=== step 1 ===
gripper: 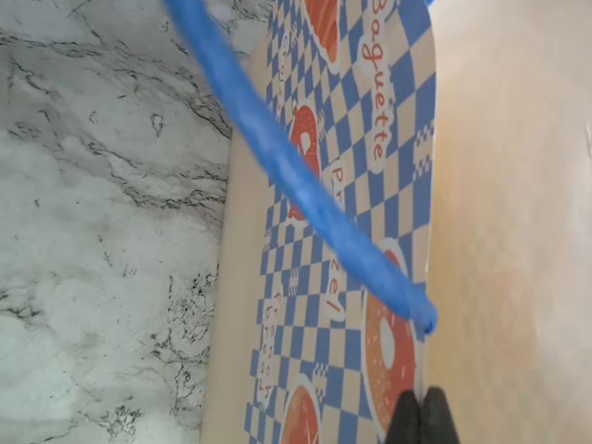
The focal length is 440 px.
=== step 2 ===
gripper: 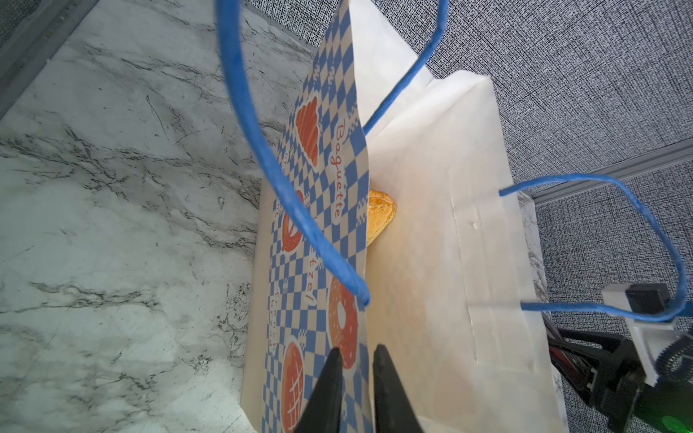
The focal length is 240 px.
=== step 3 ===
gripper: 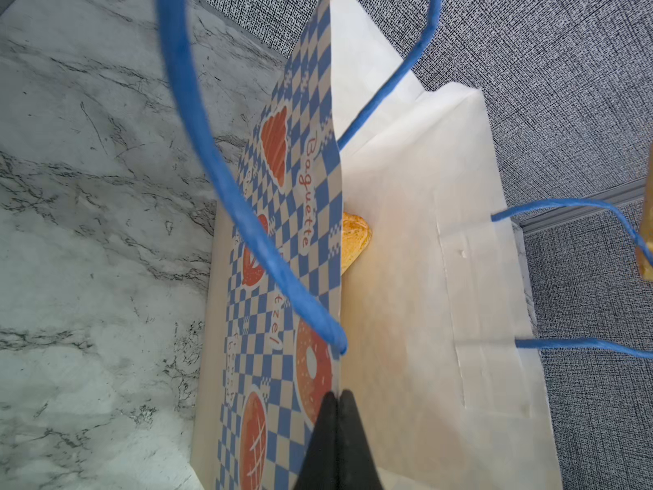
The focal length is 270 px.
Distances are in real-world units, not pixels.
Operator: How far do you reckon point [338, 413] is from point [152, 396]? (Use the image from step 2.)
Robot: 29.1 centimeters.
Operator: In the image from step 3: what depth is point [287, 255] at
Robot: 12.4 centimeters.
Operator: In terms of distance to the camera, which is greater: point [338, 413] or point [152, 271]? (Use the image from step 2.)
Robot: Point [152, 271].
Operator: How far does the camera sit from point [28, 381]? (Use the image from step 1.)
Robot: 30.6 centimeters.
